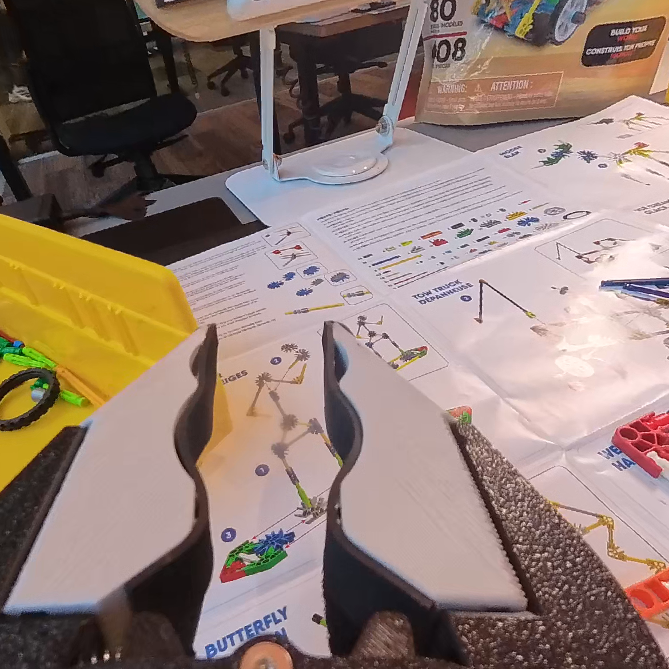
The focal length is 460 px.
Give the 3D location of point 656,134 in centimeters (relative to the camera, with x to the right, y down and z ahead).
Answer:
(27.9, -17.2, 47.2)

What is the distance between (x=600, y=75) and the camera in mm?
525

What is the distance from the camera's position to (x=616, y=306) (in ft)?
0.97

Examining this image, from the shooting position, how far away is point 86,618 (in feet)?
0.18

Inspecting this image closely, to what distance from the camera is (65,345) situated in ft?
0.84

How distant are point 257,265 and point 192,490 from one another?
0.30m

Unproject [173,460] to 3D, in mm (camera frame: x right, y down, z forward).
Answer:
(-30, 24, 80)

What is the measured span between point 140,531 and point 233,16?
14.46 inches

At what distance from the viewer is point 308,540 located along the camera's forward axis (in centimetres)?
18.6

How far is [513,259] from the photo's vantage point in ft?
1.13

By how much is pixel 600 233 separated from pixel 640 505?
0.22 m

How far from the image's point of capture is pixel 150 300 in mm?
179

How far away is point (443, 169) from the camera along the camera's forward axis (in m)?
0.47

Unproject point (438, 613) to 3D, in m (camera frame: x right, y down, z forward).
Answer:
(0.014, 0.038, 0.061)

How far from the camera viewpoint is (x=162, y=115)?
1816 millimetres
